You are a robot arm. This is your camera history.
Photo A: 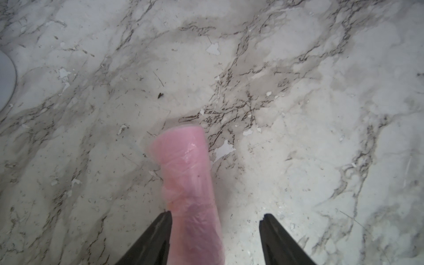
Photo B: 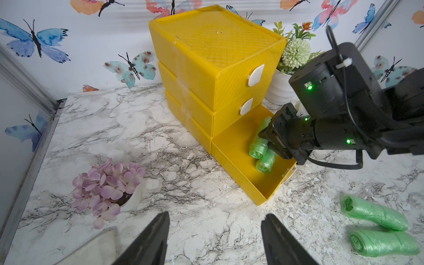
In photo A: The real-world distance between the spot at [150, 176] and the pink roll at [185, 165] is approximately 44 mm.
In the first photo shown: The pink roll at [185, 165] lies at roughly 119 mm from the camera.
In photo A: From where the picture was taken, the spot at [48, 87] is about 157 mm away.
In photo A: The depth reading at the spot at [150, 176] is 139 mm.
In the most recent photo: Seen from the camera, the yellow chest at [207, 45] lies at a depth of 252 mm.
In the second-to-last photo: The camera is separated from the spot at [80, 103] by 153 mm.
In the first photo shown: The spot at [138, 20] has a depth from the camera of 173 mm.
